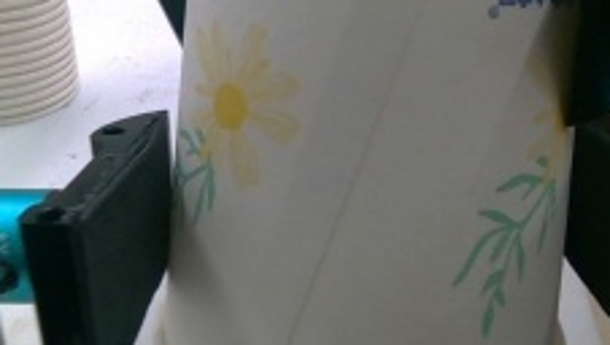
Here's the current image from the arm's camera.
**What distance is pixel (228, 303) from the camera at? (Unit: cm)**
7.9cm

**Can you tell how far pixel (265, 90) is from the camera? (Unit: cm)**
6.9cm

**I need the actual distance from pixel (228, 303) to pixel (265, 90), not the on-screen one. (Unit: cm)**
3.0cm

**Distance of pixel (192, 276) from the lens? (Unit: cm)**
8.4cm

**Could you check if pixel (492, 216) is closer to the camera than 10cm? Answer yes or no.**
yes

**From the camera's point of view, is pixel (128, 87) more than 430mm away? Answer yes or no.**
no

